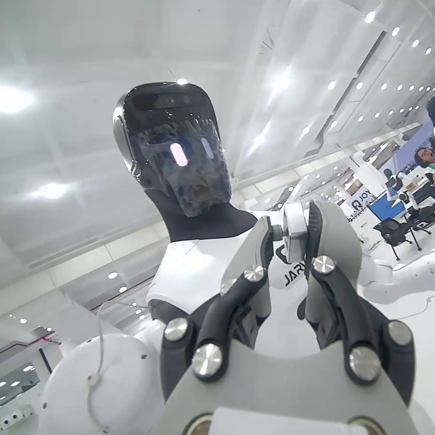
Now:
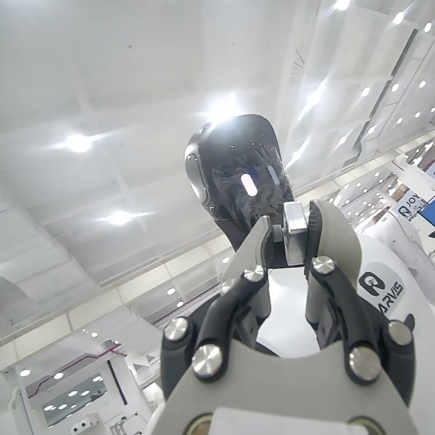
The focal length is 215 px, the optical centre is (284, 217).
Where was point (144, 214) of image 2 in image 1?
[81, 188]
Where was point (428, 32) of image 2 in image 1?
[395, 36]
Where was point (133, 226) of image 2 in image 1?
[69, 200]
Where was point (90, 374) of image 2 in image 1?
[20, 363]
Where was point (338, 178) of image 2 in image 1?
[298, 168]
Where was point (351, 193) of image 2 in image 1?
[310, 184]
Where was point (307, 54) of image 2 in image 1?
[277, 36]
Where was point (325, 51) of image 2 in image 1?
[295, 37]
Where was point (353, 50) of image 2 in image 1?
[323, 41]
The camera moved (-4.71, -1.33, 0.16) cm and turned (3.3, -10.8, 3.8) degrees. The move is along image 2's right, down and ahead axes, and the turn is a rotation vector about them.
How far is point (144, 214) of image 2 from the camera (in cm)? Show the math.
Same point in image 1: (81, 188)
Lens distortion: too large to triangulate
Depth by eye ~ 339.3 cm
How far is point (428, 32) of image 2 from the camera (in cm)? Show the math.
Same point in image 1: (395, 36)
Lens distortion: too large to triangulate
Depth by eye ~ 399.8 cm
